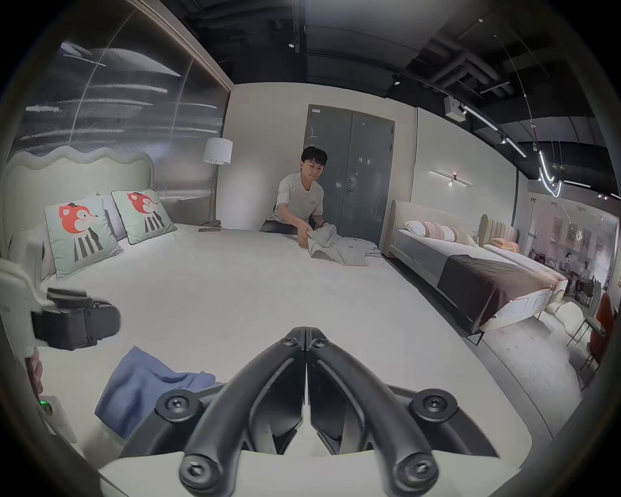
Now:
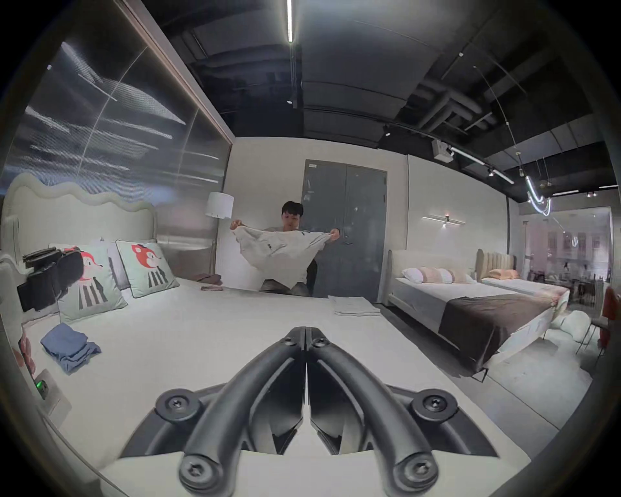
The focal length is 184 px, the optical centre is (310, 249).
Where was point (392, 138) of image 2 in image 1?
[401, 88]
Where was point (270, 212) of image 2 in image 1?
[272, 157]
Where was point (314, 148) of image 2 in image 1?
[318, 93]
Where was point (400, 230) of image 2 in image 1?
[405, 181]
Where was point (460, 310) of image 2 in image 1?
[461, 266]
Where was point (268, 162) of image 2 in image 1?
[269, 107]
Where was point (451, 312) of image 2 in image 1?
[451, 267]
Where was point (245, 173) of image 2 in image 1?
[245, 120]
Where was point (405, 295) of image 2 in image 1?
[406, 247]
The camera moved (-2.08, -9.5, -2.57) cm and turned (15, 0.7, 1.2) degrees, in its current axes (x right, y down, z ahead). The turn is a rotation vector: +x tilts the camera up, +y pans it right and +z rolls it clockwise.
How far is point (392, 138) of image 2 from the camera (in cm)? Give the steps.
Same point in image 1: (401, 88)
Lens distortion: too large to triangulate
Estimated depth ~ 289.0 cm
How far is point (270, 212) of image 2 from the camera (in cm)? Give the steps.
Same point in image 1: (272, 157)
Lens distortion: too large to triangulate
Estimated depth ~ 283.0 cm
